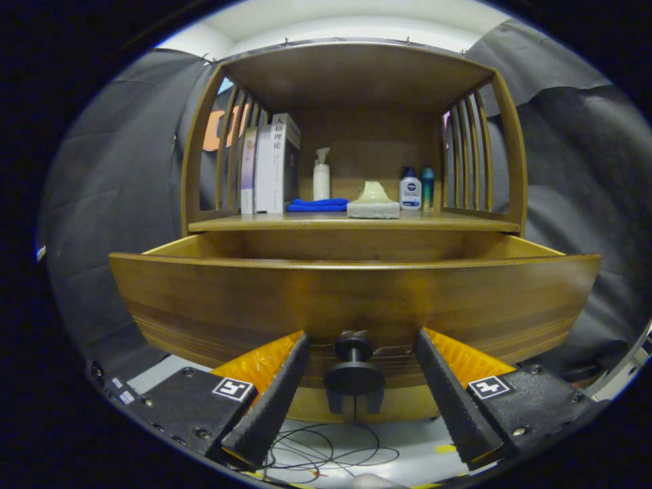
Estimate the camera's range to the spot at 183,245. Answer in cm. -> Around 26.0 centimeters
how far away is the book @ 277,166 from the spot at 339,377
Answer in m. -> Around 0.467 meters
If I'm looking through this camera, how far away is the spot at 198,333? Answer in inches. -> Around 6.3 inches
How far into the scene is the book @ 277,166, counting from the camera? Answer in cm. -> Around 45.3 centimeters
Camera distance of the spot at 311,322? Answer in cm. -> Around 14.0 centimeters
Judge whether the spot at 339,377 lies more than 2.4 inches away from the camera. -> Yep
